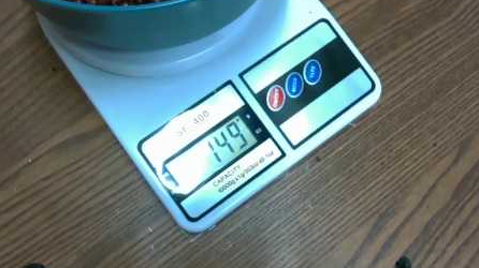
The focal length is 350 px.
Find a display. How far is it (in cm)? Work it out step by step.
Position in the image: (218, 148)
Endpoints: (174, 179), (248, 127)
Size in the image = sqrt((248 - 174)^2 + (179 - 127)^2) = 90 px
Real size: about 5.3 cm
Distance from the camera = focal length * real size / size in the image = 350 * 5.3 / 90 = 20.6 cm
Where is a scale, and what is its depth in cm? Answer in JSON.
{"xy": [220, 106], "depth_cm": 20.6}
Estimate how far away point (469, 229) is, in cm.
21.3
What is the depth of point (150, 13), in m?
0.13
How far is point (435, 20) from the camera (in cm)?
24.3
